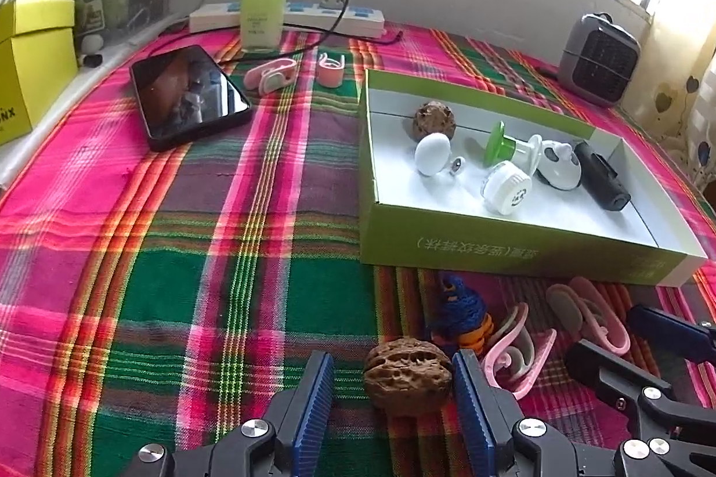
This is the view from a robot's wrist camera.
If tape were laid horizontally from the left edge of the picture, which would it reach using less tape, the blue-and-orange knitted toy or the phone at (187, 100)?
the phone
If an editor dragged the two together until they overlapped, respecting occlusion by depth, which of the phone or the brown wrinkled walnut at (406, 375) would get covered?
the phone
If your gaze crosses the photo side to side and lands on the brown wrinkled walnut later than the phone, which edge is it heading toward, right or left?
right
